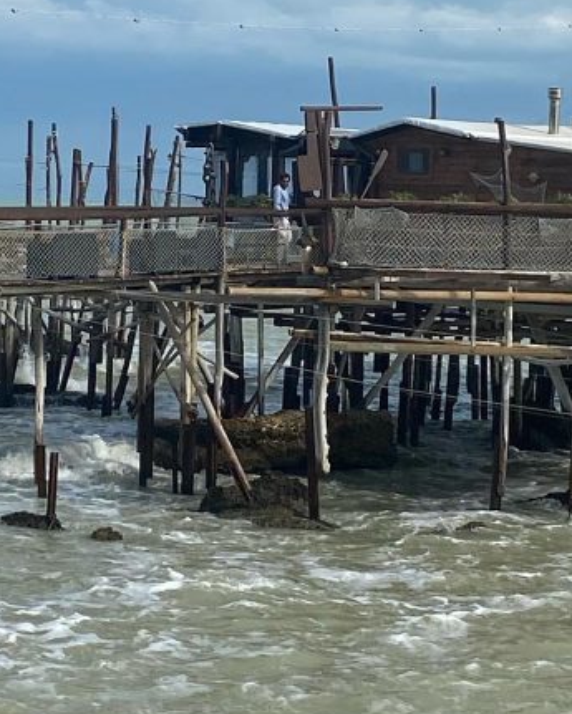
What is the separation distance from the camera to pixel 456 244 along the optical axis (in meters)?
30.0

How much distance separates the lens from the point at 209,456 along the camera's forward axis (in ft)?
102

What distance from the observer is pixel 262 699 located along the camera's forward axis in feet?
63.4

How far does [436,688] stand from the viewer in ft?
65.2

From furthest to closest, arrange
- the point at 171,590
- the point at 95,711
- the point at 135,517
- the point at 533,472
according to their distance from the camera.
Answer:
the point at 533,472
the point at 135,517
the point at 171,590
the point at 95,711

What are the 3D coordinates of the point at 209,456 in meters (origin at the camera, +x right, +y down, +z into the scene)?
(-1.29, 1.68, 31.15)

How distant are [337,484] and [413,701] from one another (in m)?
13.5

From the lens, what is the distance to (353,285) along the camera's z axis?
3111 cm

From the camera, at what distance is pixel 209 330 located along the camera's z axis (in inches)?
2450

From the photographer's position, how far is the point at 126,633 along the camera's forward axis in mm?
21949

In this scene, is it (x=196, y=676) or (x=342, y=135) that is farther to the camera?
(x=342, y=135)

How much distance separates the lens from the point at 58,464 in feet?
100

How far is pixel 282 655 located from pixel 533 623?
3628 mm

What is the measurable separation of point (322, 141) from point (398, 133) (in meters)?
3.20

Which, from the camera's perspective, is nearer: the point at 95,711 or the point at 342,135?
the point at 95,711

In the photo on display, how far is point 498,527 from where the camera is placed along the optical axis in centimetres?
2917

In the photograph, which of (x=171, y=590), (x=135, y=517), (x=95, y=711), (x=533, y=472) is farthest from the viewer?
(x=533, y=472)

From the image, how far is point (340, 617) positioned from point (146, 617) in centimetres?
242

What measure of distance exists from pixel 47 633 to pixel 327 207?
11.0 m

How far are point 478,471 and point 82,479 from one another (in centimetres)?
778

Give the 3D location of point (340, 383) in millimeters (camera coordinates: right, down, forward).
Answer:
(1234, 598, 41641)

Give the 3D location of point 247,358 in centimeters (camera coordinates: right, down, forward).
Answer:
(-121, 5, 5809)
